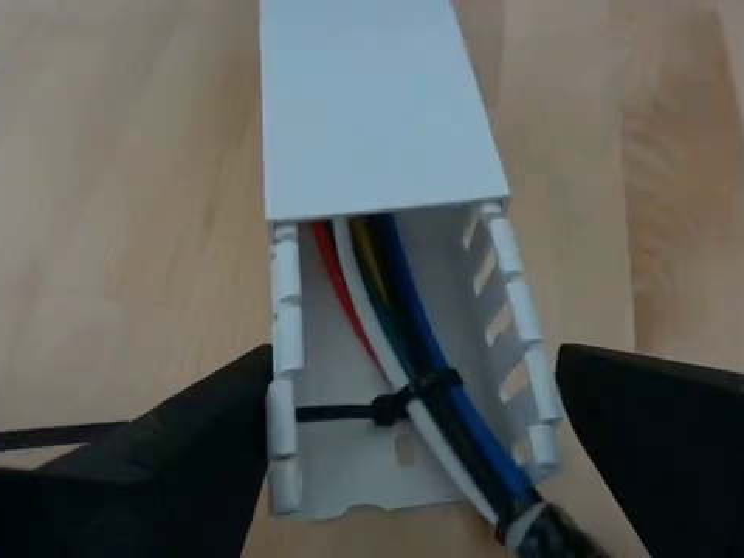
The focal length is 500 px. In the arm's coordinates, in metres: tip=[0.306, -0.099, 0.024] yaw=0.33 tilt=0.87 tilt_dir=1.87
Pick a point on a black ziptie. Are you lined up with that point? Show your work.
Black ziptie: at (346, 416)
Spot straight below the gripper: (422, 384)
Error right in the picture ~ -0.018 m
Error up in the picture ~ -0.004 m
Picture right, in the arm's axes = (cos(yaw), sin(yaw)) = (cos(0.33), sin(0.33)) = (0.946, 0.324)
Picture up, in the arm's axes = (-sin(yaw), cos(yaw)) = (-0.324, 0.946)
Move = error right * picture right + error up * picture up = -0.018 * (0.946, 0.324) + (-0.004) * (-0.324, 0.946) = (-0.016, -0.010) m
New position = tip + move = (0.306, -0.099) + (-0.016, -0.010) = (0.290, -0.109) m
Length of the move = sqrt((-0.016)**2 + (-0.010)**2) = 0.019 m
Lined up (within 0.02 m)? 0.019 < 0.02, so yes
